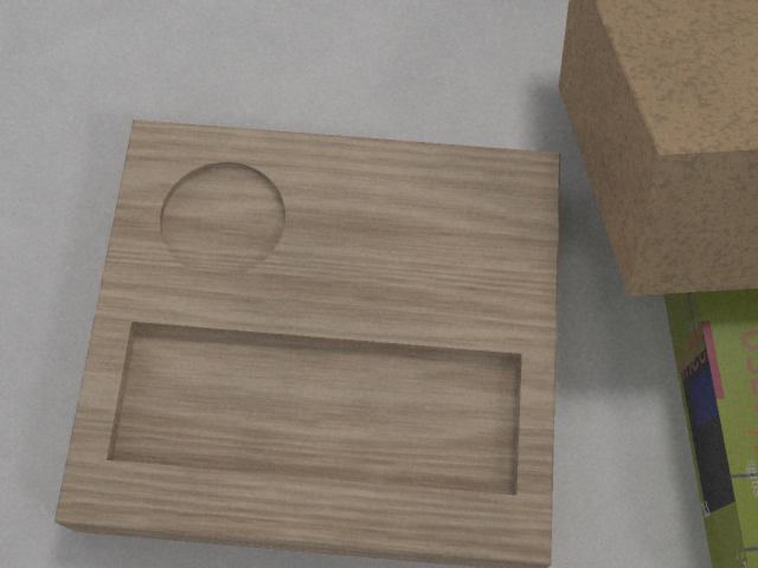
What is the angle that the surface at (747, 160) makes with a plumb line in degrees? Approx. 24 deg
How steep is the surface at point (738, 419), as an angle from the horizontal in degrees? Approx. 0 deg
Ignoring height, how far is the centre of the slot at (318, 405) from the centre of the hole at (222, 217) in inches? Approx. 2.5 inches
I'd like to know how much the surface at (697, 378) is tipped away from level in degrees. Approx. 90 deg
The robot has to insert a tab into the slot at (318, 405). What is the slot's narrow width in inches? Approx. 1.5 inches
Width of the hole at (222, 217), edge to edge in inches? Approx. 1.4 inches
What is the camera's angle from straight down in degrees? Approx. 21 deg
